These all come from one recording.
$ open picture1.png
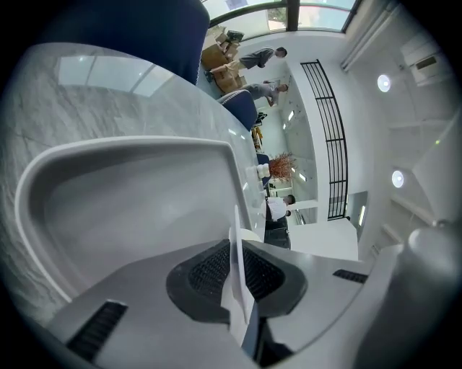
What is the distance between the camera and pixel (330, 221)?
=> 2994 millimetres.
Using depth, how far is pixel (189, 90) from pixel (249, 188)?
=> 342 millimetres.
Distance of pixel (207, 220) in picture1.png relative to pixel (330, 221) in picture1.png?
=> 4647 millimetres.
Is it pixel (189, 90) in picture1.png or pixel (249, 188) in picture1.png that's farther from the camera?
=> Pixel (249, 188) in picture1.png.
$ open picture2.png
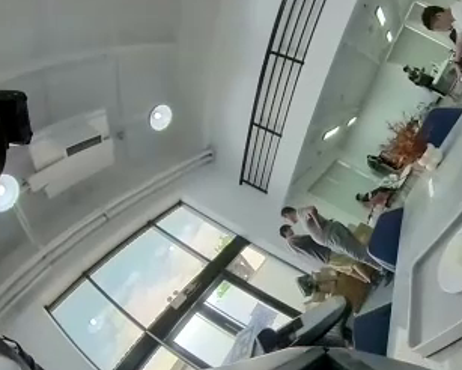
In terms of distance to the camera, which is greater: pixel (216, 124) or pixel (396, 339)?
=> Pixel (216, 124).
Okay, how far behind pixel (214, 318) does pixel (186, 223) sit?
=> 1605 millimetres.
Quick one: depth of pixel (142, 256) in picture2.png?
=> 4208 millimetres.
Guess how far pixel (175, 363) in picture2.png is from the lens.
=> 2808 millimetres.
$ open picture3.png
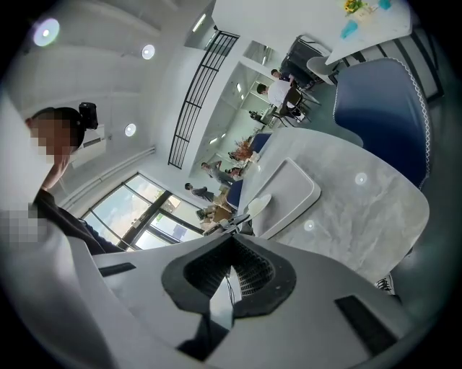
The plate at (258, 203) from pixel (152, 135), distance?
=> 5534 millimetres.
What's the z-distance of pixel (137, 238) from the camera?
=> 2357 millimetres.
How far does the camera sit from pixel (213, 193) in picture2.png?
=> 5381 millimetres.
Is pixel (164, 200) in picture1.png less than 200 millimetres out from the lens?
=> Yes.
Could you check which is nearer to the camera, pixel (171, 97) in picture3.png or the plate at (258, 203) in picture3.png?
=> The plate at (258, 203) in picture3.png.
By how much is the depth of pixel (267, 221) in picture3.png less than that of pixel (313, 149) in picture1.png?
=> 2628 millimetres.
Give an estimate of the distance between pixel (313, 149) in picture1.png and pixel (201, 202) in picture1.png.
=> 4107 millimetres.
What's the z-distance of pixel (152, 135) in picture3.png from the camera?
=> 4016 millimetres.
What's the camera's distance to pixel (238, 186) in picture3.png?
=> 1094 millimetres.
